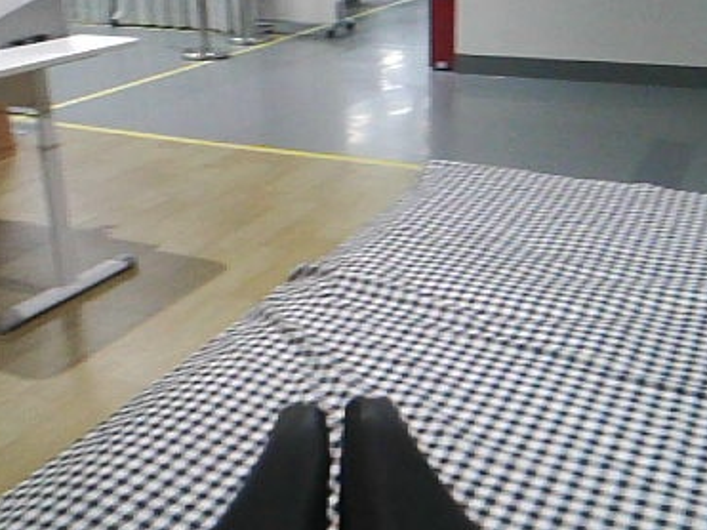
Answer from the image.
The estimated depth of the spot at column 410, row 403 from the camera is 103.5 centimeters.
Between the spot at column 223, row 452 and the spot at column 353, row 288, the more distant from the lens is the spot at column 353, row 288.
The depth of the spot at column 353, row 366 is 110.5 centimeters.
